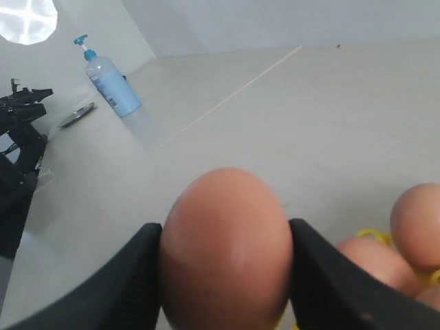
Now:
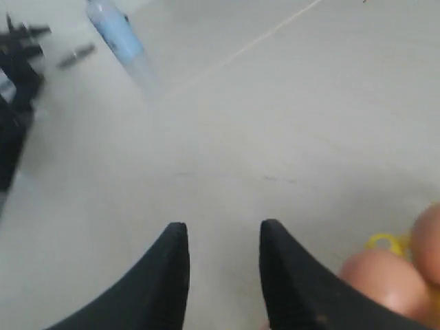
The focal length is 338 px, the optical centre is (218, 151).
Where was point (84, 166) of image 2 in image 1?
[87, 213]
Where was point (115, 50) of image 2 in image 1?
[114, 106]
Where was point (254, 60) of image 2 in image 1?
[244, 100]
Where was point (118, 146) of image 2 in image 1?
[120, 191]
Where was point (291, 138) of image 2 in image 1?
[281, 163]
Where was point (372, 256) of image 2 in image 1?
[353, 243]
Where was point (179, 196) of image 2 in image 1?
hidden
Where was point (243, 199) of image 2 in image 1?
hidden
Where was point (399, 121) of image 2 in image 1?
[379, 136]
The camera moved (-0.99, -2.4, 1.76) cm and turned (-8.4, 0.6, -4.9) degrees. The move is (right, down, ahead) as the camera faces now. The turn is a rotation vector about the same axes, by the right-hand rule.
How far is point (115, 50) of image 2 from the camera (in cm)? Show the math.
Match in image 1: (114, 106)
Lens distortion: small
Corrected for the turn = (114, 106) rotated by (8.4, -0.6, 4.9) degrees = (113, 45)
Shift in y = 45 - 50 = -5 px, too small to triangulate
Depth: about 102.7 cm
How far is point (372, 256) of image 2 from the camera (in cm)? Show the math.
Match in image 1: (353, 243)
Lens distortion: small
Corrected for the turn = (353, 243) rotated by (8.4, -0.6, 4.9) degrees = (339, 202)
Shift in y = 202 - 256 = -54 px
Pixels from centre = 202 - 151 = 51 px
Depth = (focal length * move down - pixels from centre * move ahead) / shift = (338 * (-2.4) - 51 * 1.76) / (-54) = (-811.2 - 89.76) / (-54) = -900.96 / (-54) = 16.7 cm
